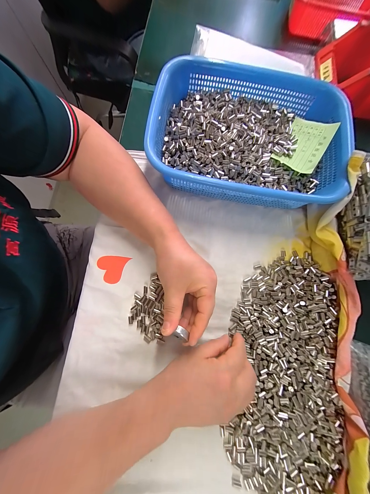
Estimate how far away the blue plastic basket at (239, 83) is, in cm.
26.9
